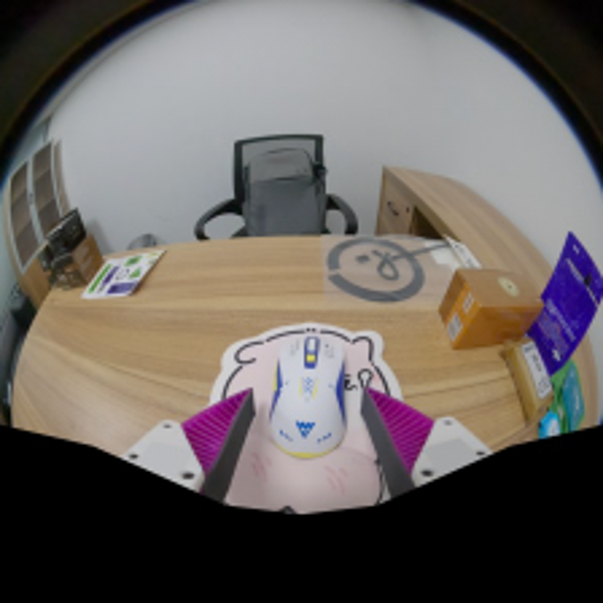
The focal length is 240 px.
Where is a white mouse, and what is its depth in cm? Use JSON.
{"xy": [308, 402], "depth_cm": 17.1}
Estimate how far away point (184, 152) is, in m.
1.19
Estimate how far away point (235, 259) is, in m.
0.39
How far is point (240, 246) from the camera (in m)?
0.42
